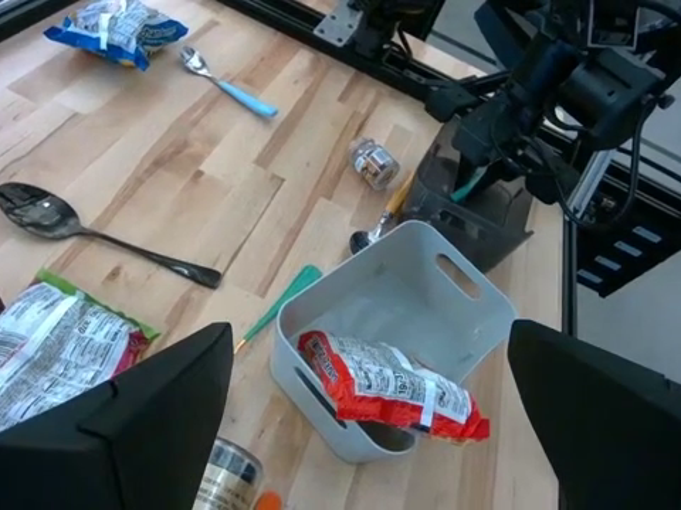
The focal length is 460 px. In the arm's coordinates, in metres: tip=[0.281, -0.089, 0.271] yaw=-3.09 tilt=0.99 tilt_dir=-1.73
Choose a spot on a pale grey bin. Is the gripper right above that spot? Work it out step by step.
Pale grey bin: pixel (388, 299)
Where the gripper would land: (235, 487)
Error right in the picture ≈ 0.140 m
Error up in the picture ≈ 0.188 m
Picture right, in the arm's axes = (cos(yaw), sin(yaw)) = (cos(-3.09), sin(-3.09)) = (-0.999, -0.052)
Picture up, in the arm's axes = (-sin(yaw), cos(yaw)) = (0.052, -0.999)
Move = error right × picture right + error up × picture up = 0.140 × (-0.999, -0.052) + 0.188 × (0.052, -0.999) = (-0.130, -0.195) m
Goal = tip + move = (0.281, -0.089) + (-0.130, -0.195) = (0.151, -0.284) m
Length of the move = √((-0.130)² + (-0.195)²) = 0.234 m
Lined up (within 0.02 m)? 0.234 ≥ 0.02, so no
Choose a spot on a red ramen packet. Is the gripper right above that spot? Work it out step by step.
Red ramen packet: pixel (385, 390)
Where the gripper would land: (235, 487)
Error right in the picture ≈ 0.084 m
Error up in the picture ≈ 0.055 m
Picture right, in the arm's axes = (cos(yaw), sin(yaw)) = (cos(-3.09), sin(-3.09)) = (-0.999, -0.052)
Picture up, in the arm's axes = (-sin(yaw), cos(yaw)) = (0.052, -0.999)
Move = error right × picture right + error up × picture up = 0.084 × (-0.999, -0.052) + 0.055 × (0.052, -0.999) = (-0.081, -0.059) m
Goal = tip + move = (0.281, -0.089) + (-0.081, -0.059) = (0.200, -0.148) m
Length of the move = √((-0.081)² + (-0.059)²) = 0.100 m
Lined up (within 0.02 m)? 0.100 ≥ 0.02, so no
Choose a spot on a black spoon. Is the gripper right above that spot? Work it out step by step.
Black spoon: pixel (40, 213)
Where the gripper would land: (235, 487)
Error right in the picture ≈ -0.187 m
Error up in the picture ≈ 0.208 m
Picture right, in the arm's axes = (cos(yaw), sin(yaw)) = (cos(-3.09), sin(-3.09)) = (-0.999, -0.052)
Picture up, in the arm's axes = (-sin(yaw), cos(yaw)) = (0.052, -0.999)
Move = error right × picture right + error up × picture up = -0.187 × (-0.999, -0.052) + 0.208 × (0.052, -0.999) = (0.198, -0.198) m
Goal = tip + move = (0.281, -0.089) + (0.198, -0.198) = (0.479, -0.287) m
Length of the move = √(0.198² + (-0.198)²) = 0.280 m
Lined up (within 0.02 m)? 0.280 ≥ 0.02, so no
